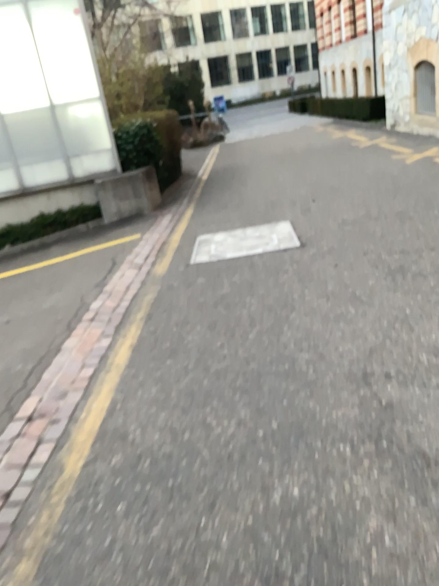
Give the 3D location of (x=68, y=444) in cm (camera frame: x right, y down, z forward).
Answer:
(-73, 77, 240)

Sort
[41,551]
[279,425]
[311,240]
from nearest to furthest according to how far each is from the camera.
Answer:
[41,551] → [279,425] → [311,240]

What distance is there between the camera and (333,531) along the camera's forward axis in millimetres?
1643

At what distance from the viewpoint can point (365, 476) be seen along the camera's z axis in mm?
1854

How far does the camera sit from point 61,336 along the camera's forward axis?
3670 millimetres

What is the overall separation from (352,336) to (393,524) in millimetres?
1377

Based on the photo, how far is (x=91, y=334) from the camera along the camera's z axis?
3.63 m

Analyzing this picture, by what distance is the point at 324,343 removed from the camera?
2881mm

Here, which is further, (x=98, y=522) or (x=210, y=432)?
(x=210, y=432)

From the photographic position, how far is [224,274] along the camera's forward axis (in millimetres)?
4352

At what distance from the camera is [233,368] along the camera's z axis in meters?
2.81

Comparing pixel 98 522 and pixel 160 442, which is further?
pixel 160 442

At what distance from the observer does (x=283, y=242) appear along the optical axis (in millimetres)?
4859

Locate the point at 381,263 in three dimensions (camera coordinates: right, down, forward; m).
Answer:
(1.30, -0.19, 3.93)

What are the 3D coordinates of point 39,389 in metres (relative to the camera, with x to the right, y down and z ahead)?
(-1.08, 0.61, 2.96)

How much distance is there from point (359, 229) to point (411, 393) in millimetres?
2848

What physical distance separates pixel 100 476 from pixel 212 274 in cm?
249

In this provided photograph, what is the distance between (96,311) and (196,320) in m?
0.99

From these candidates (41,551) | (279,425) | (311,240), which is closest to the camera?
(41,551)

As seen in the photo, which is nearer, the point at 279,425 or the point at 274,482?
the point at 274,482

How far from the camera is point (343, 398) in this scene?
2.34 metres

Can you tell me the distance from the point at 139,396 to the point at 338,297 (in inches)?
61.7

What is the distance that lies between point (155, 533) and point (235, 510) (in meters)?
0.30
